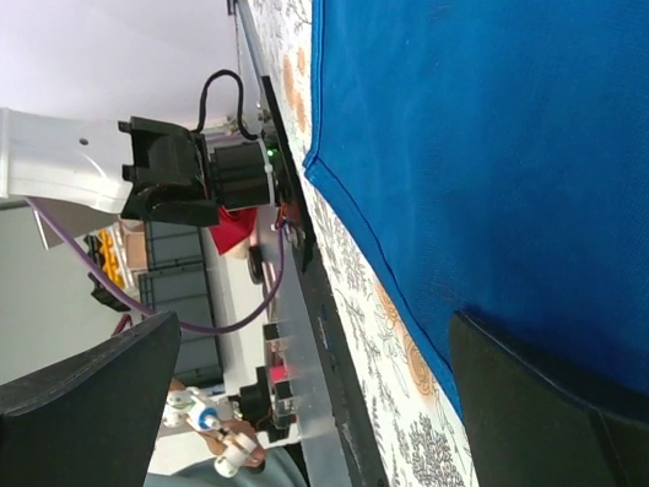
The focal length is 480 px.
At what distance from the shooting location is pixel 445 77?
140 mm

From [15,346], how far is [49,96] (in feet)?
7.334

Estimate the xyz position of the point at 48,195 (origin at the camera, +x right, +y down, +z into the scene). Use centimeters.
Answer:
(-22.0, -3.8, 37.9)

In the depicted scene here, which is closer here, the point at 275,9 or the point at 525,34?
the point at 525,34

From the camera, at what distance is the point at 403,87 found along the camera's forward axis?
0.558 ft

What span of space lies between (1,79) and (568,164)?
75.9 cm

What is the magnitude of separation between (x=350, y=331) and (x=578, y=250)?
0.223 metres

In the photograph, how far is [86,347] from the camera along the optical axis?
2.457 m

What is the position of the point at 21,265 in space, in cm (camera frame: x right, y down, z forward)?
(-167.0, 12.1, 260.5)

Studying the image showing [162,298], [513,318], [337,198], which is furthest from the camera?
[162,298]

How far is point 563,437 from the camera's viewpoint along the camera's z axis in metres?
0.079

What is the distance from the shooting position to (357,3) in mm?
199

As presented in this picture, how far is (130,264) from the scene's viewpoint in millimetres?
2500

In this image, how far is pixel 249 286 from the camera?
252.8 centimetres

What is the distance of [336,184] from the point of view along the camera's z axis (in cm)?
26.0

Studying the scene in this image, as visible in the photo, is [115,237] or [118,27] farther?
[115,237]

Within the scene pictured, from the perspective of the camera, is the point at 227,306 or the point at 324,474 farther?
the point at 227,306

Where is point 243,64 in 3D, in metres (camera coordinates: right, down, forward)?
(-0.113, -0.249, 0.677)

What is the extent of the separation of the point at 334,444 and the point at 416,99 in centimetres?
37.6

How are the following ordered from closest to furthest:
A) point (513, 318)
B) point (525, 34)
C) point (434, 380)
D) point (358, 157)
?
point (525, 34), point (513, 318), point (434, 380), point (358, 157)

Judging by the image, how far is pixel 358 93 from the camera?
0.215 m

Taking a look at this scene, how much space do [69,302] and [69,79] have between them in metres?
2.203

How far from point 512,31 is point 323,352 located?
351mm
